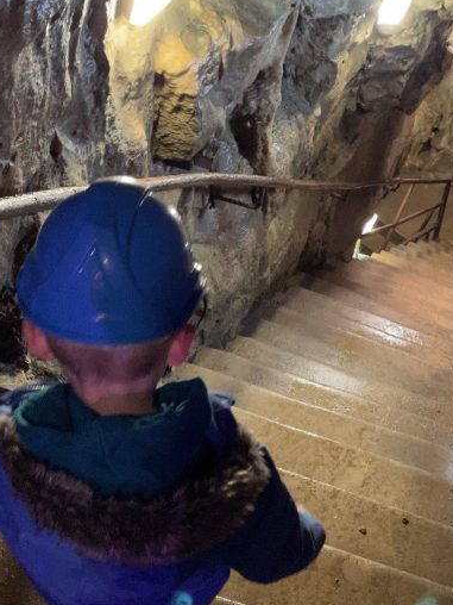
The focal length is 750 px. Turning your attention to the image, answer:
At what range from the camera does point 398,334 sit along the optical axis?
26.9 ft

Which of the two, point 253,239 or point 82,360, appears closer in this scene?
point 82,360

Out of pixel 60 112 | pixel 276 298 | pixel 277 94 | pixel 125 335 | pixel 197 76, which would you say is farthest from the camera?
pixel 276 298

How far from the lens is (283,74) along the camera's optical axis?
7328 mm

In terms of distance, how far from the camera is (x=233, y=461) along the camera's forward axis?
1.63 m

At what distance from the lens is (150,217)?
4.88 feet

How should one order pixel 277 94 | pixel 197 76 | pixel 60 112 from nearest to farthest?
pixel 60 112
pixel 197 76
pixel 277 94

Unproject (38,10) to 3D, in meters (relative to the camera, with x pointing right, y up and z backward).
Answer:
(-0.80, 1.26, -3.31)

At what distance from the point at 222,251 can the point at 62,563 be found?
484cm

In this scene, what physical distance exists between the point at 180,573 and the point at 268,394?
12.5ft

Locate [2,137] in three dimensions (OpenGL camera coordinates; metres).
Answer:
(-0.95, 0.70, -3.30)

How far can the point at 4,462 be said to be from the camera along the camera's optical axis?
63.2 inches

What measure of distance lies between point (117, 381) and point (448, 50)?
35.1ft

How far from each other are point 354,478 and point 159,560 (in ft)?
10.6

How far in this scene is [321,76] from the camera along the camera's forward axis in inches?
299

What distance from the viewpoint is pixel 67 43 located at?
377 centimetres

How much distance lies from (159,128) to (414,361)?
3488mm

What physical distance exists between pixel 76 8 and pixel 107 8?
0.44 meters

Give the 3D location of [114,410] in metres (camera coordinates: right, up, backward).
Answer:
(-0.23, -0.22, -1.55)

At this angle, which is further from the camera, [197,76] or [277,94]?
[277,94]

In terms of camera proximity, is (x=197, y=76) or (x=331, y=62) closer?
(x=197, y=76)

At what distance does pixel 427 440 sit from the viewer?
18.0ft

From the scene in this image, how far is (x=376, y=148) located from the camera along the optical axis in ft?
36.9
